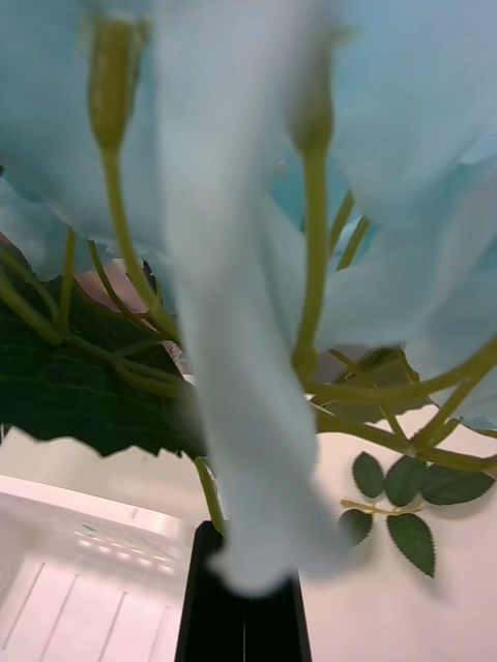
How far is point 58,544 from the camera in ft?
1.374

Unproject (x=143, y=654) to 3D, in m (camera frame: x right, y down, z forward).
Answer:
(-0.088, 0.278, 0.345)

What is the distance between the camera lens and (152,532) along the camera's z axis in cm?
29.7

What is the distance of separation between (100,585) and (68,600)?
0.114 ft

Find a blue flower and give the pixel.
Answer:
[258, 259]

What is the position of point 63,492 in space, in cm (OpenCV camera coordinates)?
(-15.1, 13.4, 33.3)

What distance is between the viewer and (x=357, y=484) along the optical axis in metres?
0.377

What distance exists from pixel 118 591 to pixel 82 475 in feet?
0.493

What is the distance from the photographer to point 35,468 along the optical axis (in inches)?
20.40

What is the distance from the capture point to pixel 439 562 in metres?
0.326

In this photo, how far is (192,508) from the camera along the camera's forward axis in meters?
0.420

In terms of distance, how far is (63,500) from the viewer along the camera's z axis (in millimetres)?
329

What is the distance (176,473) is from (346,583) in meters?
0.204

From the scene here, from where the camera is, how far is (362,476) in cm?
37.9

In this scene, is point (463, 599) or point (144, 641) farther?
point (144, 641)

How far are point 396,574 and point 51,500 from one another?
0.954 ft

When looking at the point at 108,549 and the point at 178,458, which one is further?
the point at 178,458

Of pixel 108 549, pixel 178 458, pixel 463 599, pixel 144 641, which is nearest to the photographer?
pixel 463 599
